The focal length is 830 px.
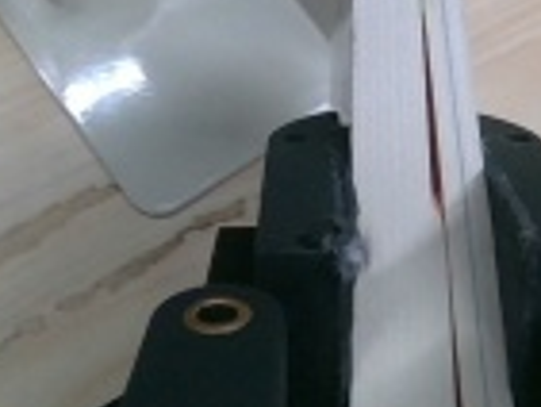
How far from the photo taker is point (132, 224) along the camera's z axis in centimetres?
24.6

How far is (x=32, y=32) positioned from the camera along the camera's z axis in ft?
0.854

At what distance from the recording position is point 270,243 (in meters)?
0.080

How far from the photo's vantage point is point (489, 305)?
84 mm

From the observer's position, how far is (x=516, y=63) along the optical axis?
288 mm

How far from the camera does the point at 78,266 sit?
239 mm

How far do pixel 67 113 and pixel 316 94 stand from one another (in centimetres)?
7.8

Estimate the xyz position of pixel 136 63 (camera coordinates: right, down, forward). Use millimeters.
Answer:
(-42, -45, 263)

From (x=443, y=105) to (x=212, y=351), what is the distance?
0.044 meters

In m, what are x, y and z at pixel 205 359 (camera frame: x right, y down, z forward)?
(-0.005, 0.012, 0.068)

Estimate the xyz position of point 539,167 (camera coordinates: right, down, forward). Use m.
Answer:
(0.030, -0.004, 0.092)

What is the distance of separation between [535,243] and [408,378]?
0.017 m

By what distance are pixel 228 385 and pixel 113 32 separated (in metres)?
0.216

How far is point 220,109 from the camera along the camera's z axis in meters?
0.262

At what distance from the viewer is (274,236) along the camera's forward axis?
8.1cm

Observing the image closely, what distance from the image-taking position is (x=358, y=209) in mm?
89

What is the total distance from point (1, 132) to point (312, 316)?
191mm

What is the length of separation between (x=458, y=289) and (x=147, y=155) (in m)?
0.179
